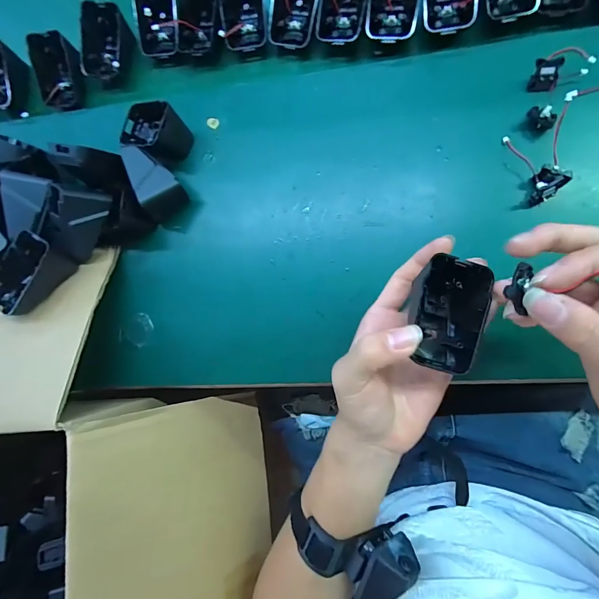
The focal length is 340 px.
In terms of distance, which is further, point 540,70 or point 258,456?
point 258,456

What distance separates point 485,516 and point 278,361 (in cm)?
23.1

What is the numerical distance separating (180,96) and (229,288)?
0.716ft

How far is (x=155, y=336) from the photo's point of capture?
34.1 centimetres

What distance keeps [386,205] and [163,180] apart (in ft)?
0.67

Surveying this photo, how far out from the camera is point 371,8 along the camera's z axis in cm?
30.3

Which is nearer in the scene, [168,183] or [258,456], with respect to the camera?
[168,183]

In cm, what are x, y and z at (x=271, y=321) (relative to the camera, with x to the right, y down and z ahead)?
(-2.7, 2.0, 33.2)

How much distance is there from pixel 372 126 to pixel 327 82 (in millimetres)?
69

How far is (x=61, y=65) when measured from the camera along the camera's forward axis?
370 mm

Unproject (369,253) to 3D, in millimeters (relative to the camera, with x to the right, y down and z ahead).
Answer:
(63, -42, 300)

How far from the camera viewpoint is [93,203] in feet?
1.02

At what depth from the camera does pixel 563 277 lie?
16.4 cm

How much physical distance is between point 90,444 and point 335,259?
0.24 m

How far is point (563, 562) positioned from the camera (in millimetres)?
278

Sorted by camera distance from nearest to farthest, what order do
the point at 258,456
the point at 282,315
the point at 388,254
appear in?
the point at 388,254, the point at 282,315, the point at 258,456

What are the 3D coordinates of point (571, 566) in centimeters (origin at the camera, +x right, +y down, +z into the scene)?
(21.9, 21.3, 27.5)

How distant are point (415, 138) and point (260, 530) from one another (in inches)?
16.17

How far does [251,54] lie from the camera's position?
0.34m

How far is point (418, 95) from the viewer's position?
1.032 feet

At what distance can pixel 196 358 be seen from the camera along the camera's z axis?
34.2 cm

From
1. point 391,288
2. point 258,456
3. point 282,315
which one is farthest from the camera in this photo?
point 258,456

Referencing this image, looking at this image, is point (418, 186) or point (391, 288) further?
point (418, 186)
